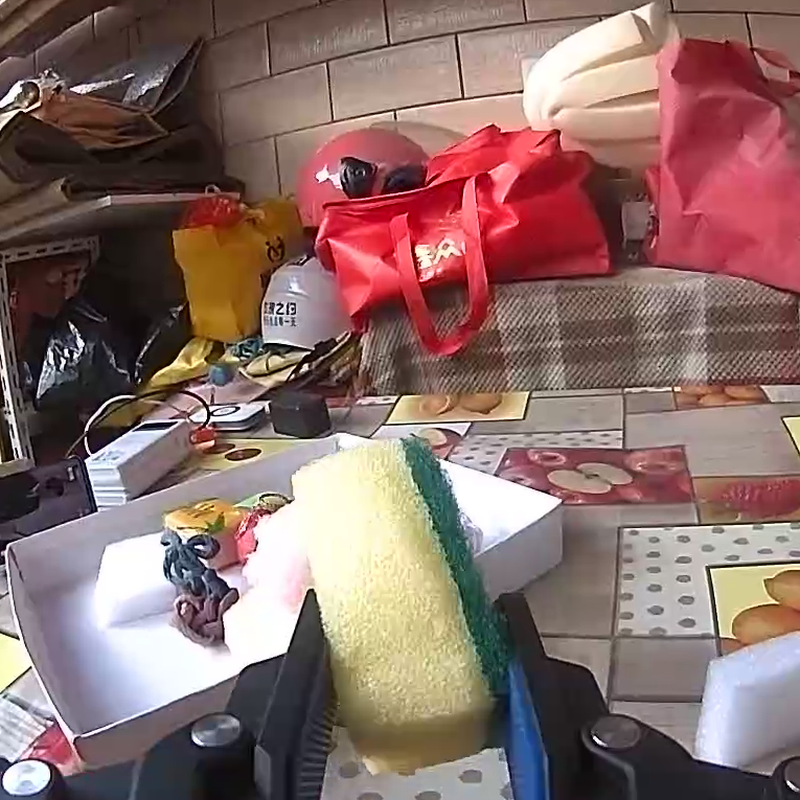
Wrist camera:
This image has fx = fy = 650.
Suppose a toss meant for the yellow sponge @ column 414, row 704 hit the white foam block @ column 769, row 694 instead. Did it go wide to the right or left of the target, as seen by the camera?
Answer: Right.
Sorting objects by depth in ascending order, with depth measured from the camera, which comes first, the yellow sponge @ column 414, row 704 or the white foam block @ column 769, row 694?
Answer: The yellow sponge.
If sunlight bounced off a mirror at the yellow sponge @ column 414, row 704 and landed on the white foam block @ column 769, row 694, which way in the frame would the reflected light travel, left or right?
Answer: Right.
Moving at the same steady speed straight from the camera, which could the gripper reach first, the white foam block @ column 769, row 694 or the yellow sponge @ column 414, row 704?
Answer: The yellow sponge.
